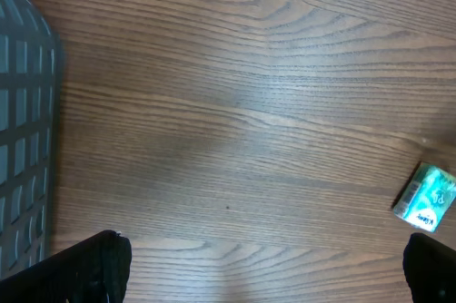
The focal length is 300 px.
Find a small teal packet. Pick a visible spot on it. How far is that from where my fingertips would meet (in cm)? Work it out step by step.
Where the fingertips would meet: pixel (261, 245), depth ≈ 9.5 cm
Small teal packet: pixel (431, 190), depth ≈ 35.3 cm
Ahead = object depth − fingertip depth = 35.3 − 9.5 = 25.8 cm
Right of the fingertips ≈ 20.2 cm
Down from the fingertips ≈ 2.6 cm
Total distance = √(ahead² + right² + down²) = √(25.8² + 20.2² + 2.6²) = 32.9 cm
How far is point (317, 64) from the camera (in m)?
0.331
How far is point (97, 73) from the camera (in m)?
0.298
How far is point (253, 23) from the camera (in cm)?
31.2
